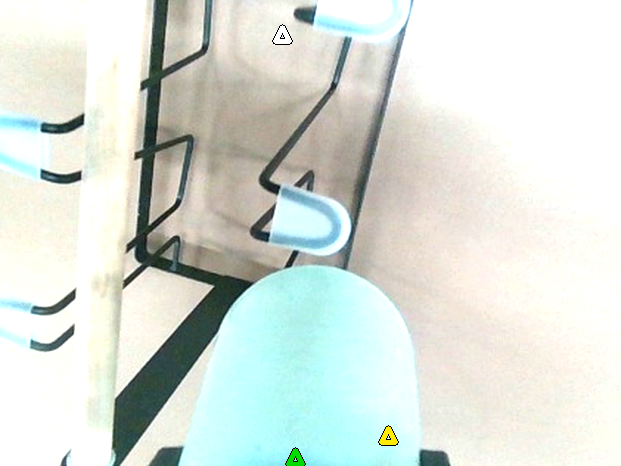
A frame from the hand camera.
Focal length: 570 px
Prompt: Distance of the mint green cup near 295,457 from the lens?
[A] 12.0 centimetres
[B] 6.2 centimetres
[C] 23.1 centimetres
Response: A

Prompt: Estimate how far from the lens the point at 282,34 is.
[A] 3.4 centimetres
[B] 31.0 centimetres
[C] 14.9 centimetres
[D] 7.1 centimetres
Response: B

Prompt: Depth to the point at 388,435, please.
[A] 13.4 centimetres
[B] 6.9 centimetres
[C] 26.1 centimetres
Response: A

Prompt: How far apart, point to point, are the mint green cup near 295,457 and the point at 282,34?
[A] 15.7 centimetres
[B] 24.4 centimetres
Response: B

